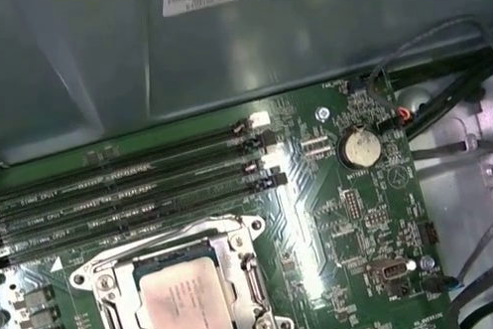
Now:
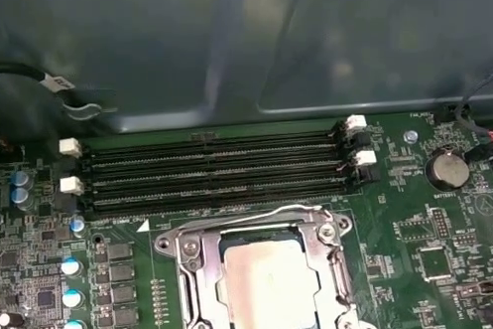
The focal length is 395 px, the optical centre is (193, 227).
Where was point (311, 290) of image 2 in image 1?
[228, 301]
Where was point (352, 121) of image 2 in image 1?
[255, 120]
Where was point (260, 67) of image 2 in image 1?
[137, 96]
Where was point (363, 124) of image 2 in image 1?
[266, 122]
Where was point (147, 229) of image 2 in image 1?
[60, 267]
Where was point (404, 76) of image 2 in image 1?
[305, 63]
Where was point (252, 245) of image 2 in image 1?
[166, 268]
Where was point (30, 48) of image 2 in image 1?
out of view
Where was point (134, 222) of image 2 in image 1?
[46, 262]
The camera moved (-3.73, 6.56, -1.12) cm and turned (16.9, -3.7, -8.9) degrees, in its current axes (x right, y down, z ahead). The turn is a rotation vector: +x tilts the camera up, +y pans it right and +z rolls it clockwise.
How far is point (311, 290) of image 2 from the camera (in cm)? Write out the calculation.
Same point in image 1: (228, 301)
Lens distortion: small
Without the rotation = (228, 301) rotated by (-16.9, 3.7, 8.9) degrees = (236, 441)
Shift in y = 441 - 290 = 151 px
Pixels from centre = 441 - 227 = 214 px
Depth = (focal length × move down - pixels from centre × move ahead) / shift = (395 × 6.56 - 214 × (-1.12)) / 151 = (2591.2 - (-239.68)) / 151 = 2830.88 / 151 = 18.7 cm
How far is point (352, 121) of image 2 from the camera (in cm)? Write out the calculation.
Same point in image 1: (255, 120)
Lens distortion: small
Without the rotation = (255, 120) rotated by (-16.9, 3.7, 8.9) degrees = (286, 251)
Shift in y = 251 - 121 = 130 px
Pixels from centre = 251 - 227 = 24 px
Depth = (focal length × move down - pixels from centre × move ahead) / shift = (395 × 6.56 - 24 × (-1.12)) / 130 = (2591.2 - (-26.88)) / 130 = 2618.08 / 130 = 20.1 cm
